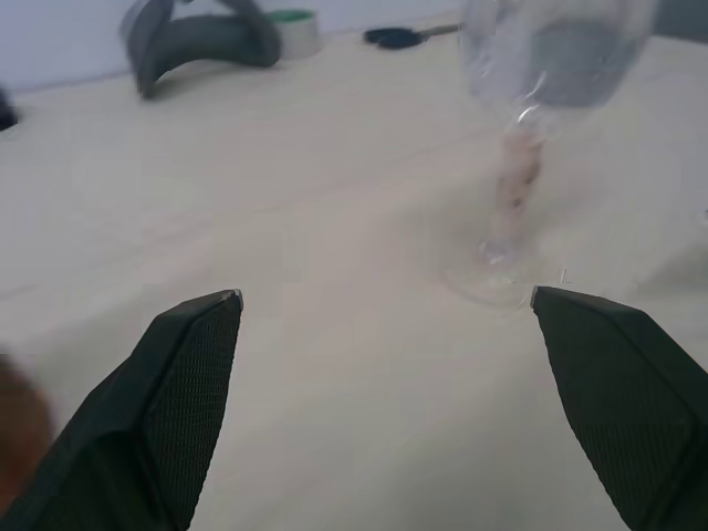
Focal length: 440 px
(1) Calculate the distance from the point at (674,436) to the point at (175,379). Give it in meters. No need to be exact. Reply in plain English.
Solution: I get 0.07 m.
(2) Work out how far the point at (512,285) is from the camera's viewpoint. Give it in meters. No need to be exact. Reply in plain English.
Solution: Somewhere near 0.25 m.
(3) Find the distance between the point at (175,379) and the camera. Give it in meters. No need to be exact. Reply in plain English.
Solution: Roughly 0.07 m from the viewpoint.
